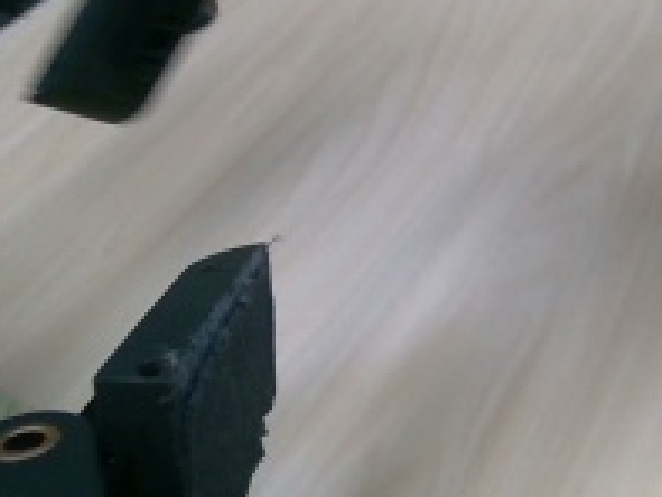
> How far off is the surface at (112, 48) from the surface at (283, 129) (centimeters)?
They're about 23.3 centimeters apart.
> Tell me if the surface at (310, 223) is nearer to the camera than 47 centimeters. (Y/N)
Y.
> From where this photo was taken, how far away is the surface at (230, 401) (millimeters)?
Depth: 82 millimeters.
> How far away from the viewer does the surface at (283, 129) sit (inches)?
The camera is 15.9 inches from the surface at (283, 129).
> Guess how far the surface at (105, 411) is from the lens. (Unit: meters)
That's 0.070 meters.
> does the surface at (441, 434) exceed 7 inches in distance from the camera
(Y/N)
Y.
